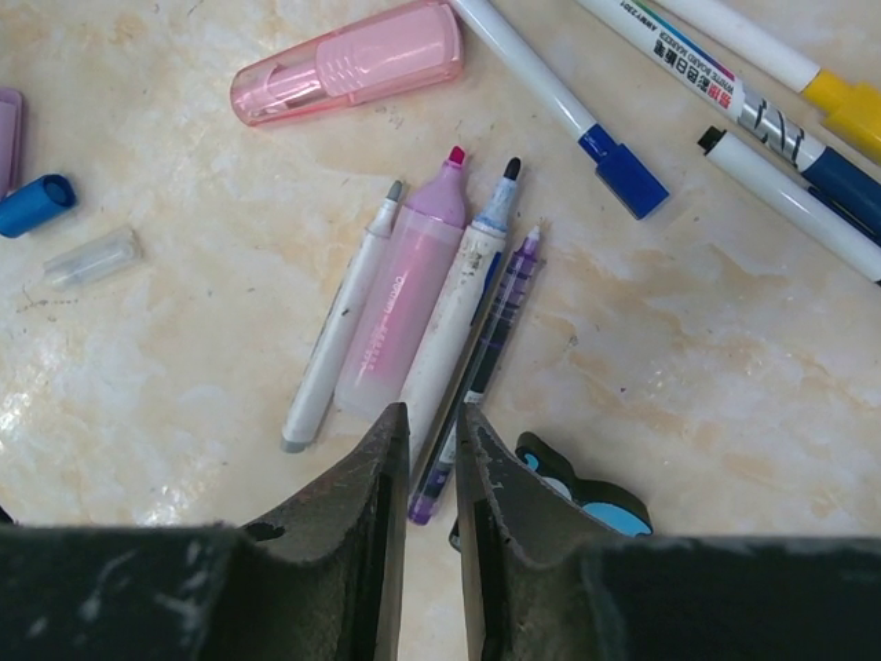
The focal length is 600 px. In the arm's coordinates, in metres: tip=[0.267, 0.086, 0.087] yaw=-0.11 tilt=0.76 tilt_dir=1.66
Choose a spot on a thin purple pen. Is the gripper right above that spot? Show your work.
Thin purple pen: at (493, 343)
Going straight down, the gripper lands at: (469, 369)
Offset right in the image ≈ 0.008 m
Offset up in the image ≈ 0.009 m
Image right, in the arm's axes = (cos(yaw), sin(yaw)) = (cos(-0.11), sin(-0.11)) = (0.994, -0.110)
Image up, in the arm's axes = (-sin(yaw), cos(yaw)) = (0.110, 0.994)
Move = offset right · image right + offset up · image up = 0.008 · (0.994, -0.110) + 0.009 · (0.110, 0.994) = (0.009, 0.008) m
New position = tip + move = (0.267, 0.086) + (0.009, 0.008) = (0.276, 0.094) m
Length of the move = √(0.009² + 0.008²) = 0.012 m
Lined up (within 0.02 m)? 0.012 < 0.02, so yes
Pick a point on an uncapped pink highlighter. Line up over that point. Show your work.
Uncapped pink highlighter: at (395, 310)
Going straight down, the gripper lands at: (469, 369)
Offset right in the image ≈ -0.026 m
Offset up in the image ≈ 0.020 m
Image right, in the arm's axes = (cos(yaw), sin(yaw)) = (cos(-0.11), sin(-0.11)) = (0.994, -0.110)
Image up, in the arm's axes = (-sin(yaw), cos(yaw)) = (0.110, 0.994)
Move = offset right · image right + offset up · image up = -0.026 · (0.994, -0.110) + 0.020 · (0.110, 0.994) = (-0.024, 0.023) m
New position = tip + move = (0.267, 0.086) + (-0.024, 0.023) = (0.243, 0.109) m
Length of the move = √((-0.024)² + 0.023²) = 0.033 m
Lined up before the move (within 0.02 m)? 0.033 ≥ 0.02, so no
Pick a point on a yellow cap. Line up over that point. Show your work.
Yellow cap: at (872, 120)
Going straight down, the gripper lands at: (469, 369)
Offset right in the image ≈ 0.121 m
Offset up in the image ≈ 0.081 m
Image right, in the arm's axes = (cos(yaw), sin(yaw)) = (cos(-0.11), sin(-0.11)) = (0.994, -0.110)
Image up, in the arm's axes = (-sin(yaw), cos(yaw)) = (0.110, 0.994)
Move = offset right · image right + offset up · image up = 0.121 · (0.994, -0.110) + 0.081 · (0.110, 0.994) = (0.129, 0.067) m
New position = tip + move = (0.267, 0.086) + (0.129, 0.067) = (0.396, 0.153) m
Length of the move = √(0.129² + 0.067²) = 0.145 m
Lined up before the move (within 0.02 m)? 0.145 ≥ 0.02, so no
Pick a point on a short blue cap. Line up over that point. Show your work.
Short blue cap: at (29, 205)
Going straight down, the gripper lands at: (469, 369)
Offset right in the image ≈ -0.175 m
Offset up in the image ≈ 0.058 m
Image right, in the arm's axes = (cos(yaw), sin(yaw)) = (cos(-0.11), sin(-0.11)) = (0.994, -0.110)
Image up, in the arm's axes = (-sin(yaw), cos(yaw)) = (0.110, 0.994)
Move = offset right · image right + offset up · image up = -0.175 · (0.994, -0.110) + 0.058 · (0.110, 0.994) = (-0.168, 0.077) m
New position = tip + move = (0.267, 0.086) + (-0.168, 0.077) = (0.099, 0.163) m
Length of the move = √((-0.168)² + 0.077²) = 0.185 m
Lined up before the move (within 0.02 m)? 0.185 ≥ 0.02, so no
